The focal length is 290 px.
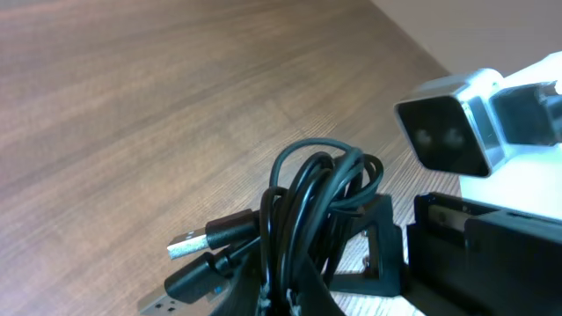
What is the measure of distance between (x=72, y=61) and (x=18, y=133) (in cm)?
11.3

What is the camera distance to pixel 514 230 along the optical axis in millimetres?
111

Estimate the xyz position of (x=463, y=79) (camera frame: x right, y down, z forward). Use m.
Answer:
(0.073, -0.031, 0.113)

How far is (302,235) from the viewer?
87 mm

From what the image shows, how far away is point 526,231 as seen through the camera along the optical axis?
107mm

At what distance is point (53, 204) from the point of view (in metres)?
0.274

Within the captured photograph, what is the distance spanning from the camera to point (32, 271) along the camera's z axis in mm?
246

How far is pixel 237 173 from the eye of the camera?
35.9 centimetres

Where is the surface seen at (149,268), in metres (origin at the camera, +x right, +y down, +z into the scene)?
(-0.129, 0.108, 0.278)

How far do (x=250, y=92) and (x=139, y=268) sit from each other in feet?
0.899

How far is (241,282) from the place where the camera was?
2.64 inches

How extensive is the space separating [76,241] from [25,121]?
5.73 inches

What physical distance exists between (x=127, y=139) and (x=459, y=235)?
334mm

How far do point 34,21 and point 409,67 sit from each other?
658mm

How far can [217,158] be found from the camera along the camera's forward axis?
1.183 feet

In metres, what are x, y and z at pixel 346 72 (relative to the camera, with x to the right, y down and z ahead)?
(0.123, -0.161, 0.539)

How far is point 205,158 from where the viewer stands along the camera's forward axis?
0.354m

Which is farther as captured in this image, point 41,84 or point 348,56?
point 348,56

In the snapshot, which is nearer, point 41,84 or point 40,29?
point 41,84

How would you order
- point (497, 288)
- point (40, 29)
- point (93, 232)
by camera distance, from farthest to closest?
1. point (40, 29)
2. point (93, 232)
3. point (497, 288)

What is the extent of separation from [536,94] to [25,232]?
0.369 m

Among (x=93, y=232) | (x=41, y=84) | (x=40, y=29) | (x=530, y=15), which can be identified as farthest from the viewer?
(x=530, y=15)

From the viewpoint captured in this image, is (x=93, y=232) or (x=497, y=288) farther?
(x=93, y=232)
